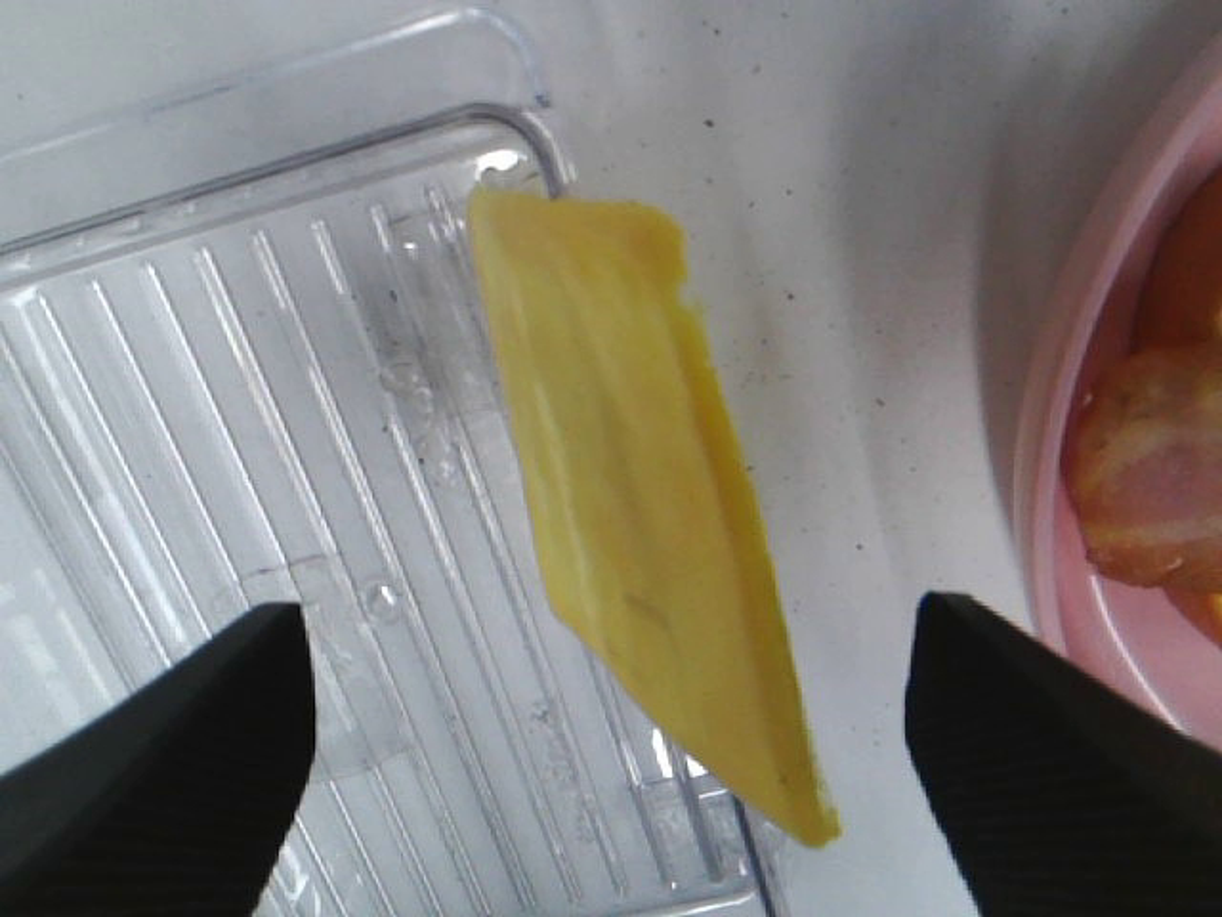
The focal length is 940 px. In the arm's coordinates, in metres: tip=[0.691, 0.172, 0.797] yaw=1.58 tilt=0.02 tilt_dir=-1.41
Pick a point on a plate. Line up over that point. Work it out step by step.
Plate: at (1121, 631)
Going straight down, the gripper lands at: (607, 583)
Error right in the image ≈ 0.093 m
Error up in the image ≈ -0.023 m
Image right, in the arm's axes = (cos(yaw), sin(yaw)) = (cos(1.58), sin(1.58)) = (-0.009, 1.000)
Image up, in the arm's axes = (-sin(yaw), cos(yaw)) = (-1.000, -0.009)
Move = error right × image right + error up × image up = 0.093 × (-0.009, 1.000) + (-0.023) × (-1.000, -0.009) = (0.022, 0.093) m
Target = tip + move = (0.691, 0.172) + (0.022, 0.093) = (0.713, 0.265) m
Length of the move = √(0.022² + 0.093²) = 0.096 m
Lined up before the move (within 0.02 m)? 0.096 ≥ 0.02, so no
